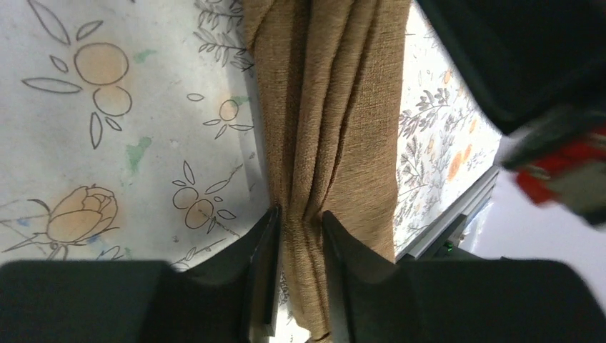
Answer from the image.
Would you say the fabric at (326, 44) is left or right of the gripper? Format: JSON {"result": "right"}
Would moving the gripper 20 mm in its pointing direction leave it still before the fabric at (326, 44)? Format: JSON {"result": true}
